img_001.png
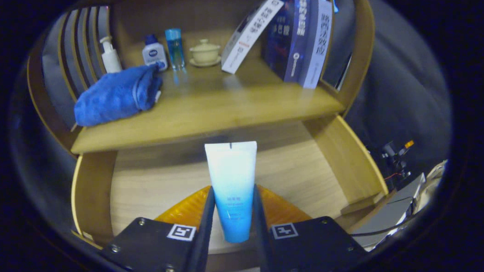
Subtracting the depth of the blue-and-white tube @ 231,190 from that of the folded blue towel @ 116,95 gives 4.9 cm.
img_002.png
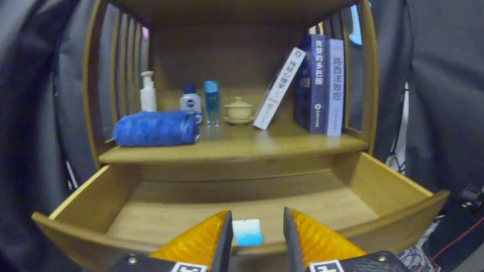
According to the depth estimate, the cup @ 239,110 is 56.3 cm from the camera.
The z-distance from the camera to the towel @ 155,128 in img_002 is 37.5 cm.
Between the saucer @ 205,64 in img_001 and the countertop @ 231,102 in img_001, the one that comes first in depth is the countertop.
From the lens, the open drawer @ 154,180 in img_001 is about 24.9 cm away.
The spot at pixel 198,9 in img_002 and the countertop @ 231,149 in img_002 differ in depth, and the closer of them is the countertop @ 231,149 in img_002.
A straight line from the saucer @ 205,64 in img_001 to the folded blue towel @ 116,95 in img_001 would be 23.7 cm long.
